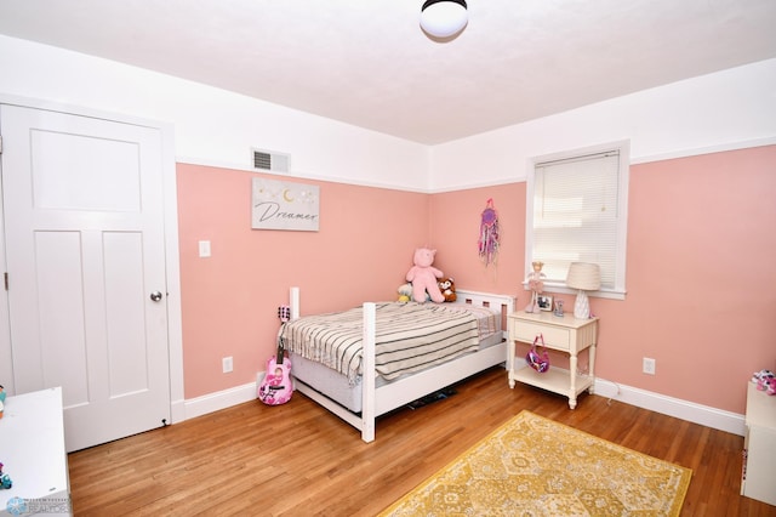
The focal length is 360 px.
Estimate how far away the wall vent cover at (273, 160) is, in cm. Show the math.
Endpoints: (252, 159), (290, 164)
Real span ≈ 32.5 cm
Span in pixels = √((290 - 252)² + (164 - 159)²) = 38 px
Distance = focal length · real span / span in pixels = 360 · 32.5 / 38 = 307.9 cm
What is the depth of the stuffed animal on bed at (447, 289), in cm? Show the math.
Endpoints: (444, 277), (450, 302)
Real span ≈ 28.4 cm
Span in pixels = √((450 - 444)² + (302 - 277)²) = 26 px
Distance = focal length · real span / span in pixels = 360 · 28.4 / 26 = 393.2 cm
